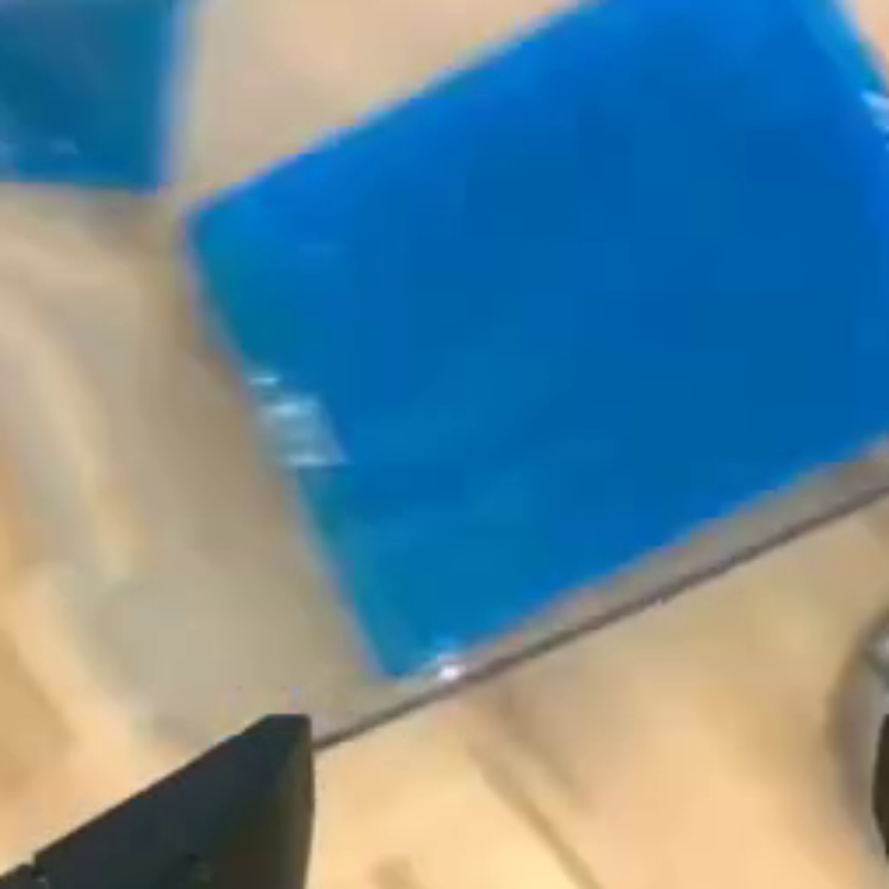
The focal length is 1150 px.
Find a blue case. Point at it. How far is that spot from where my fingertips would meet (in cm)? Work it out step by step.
Where the fingertips would meet: pixel (630, 785), depth ~ 10.9 cm
Blue case: pixel (610, 288), depth ~ 26.3 cm
Ahead = object depth - fingertip depth = 26.3 - 10.9 = 15.4 cm
Right of the fingertips ~ 1.1 cm
Down from the fingertips ~ -8.8 cm
Distance = sqrt(ahead**2 + right**2 + down**2) = sqrt(15.4**2 + 1.1**2 + (-8.8)**2) = 17.8 cm
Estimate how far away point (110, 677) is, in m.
0.306
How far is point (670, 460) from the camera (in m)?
0.261
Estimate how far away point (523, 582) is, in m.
0.270
